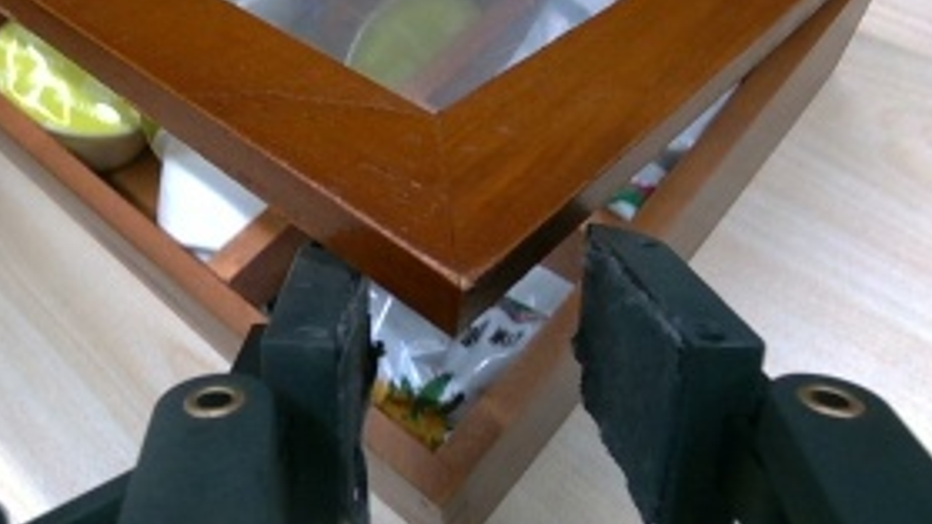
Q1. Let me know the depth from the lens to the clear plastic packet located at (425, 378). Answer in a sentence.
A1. It's roughly 15.1 cm from the lens.

